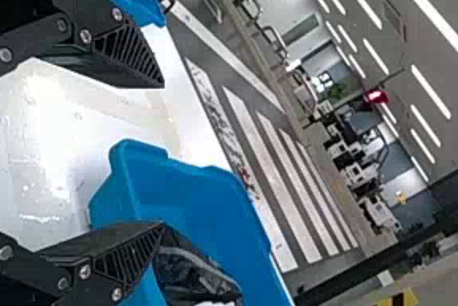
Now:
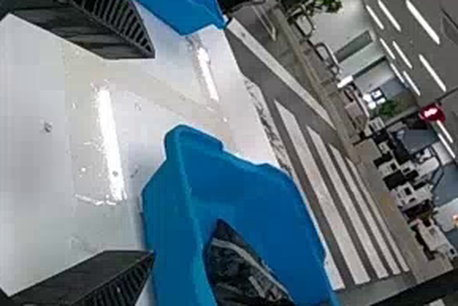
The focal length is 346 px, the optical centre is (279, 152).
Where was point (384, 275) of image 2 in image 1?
[335, 252]
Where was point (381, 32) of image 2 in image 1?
[327, 15]
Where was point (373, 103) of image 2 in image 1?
[321, 86]
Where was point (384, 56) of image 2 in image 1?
[330, 39]
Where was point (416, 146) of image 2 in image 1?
[362, 127]
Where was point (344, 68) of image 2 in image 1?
[292, 52]
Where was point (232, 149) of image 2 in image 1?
[178, 152]
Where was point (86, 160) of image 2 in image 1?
[28, 178]
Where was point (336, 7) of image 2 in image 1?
out of view
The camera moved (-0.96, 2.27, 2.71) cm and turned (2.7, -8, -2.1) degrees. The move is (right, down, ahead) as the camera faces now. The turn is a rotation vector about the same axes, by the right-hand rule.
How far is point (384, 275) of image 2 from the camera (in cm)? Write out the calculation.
Same point in image 1: (335, 252)
Lens distortion: small
With the camera's turn undone = (335, 252) rotated by (-2.7, 8, 2.1) degrees = (383, 277)
Disparity in y = 277 - 275 = 2 px, too small to triangulate
Depth ≈ 426.9 cm
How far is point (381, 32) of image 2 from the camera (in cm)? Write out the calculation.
Same point in image 1: (327, 15)
Lens distortion: small
With the camera's turn undone = (327, 15) rotated by (-2.7, 8, 2.1) degrees = (381, 32)
Disparity in x = 381 - 381 = 0 px, too small to triangulate
Depth ≈ 732.5 cm
